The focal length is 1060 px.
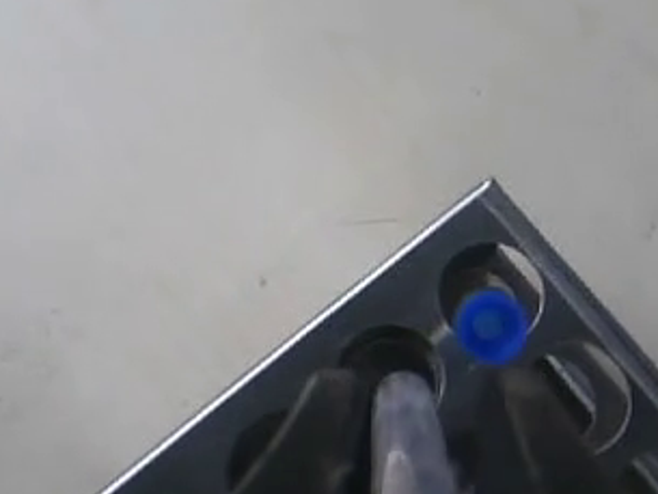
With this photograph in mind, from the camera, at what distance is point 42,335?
29.2 centimetres

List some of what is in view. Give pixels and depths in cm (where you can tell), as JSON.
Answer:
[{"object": "rack", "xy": [190, 447], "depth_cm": 20.1}, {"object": "held tube", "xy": [404, 451]}]

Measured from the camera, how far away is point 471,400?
7.89 inches

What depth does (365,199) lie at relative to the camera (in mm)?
291

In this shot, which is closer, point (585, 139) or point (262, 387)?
point (262, 387)

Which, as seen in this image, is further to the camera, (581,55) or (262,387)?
(581,55)

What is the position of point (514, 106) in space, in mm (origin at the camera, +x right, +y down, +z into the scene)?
(52, -39, 293)

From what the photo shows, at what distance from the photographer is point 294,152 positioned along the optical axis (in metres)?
0.296

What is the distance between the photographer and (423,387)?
7.83 inches

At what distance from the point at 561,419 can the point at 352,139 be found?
0.197 metres

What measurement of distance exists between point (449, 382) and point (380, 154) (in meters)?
0.106

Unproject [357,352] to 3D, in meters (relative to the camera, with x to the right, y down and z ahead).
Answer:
(0.006, 0.020, 0.207)

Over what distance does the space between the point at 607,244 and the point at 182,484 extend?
0.138m

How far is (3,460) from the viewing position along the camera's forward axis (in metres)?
0.287

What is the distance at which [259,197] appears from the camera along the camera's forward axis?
294 mm

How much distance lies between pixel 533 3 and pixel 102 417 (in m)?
0.163

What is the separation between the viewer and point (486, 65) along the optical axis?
295 mm
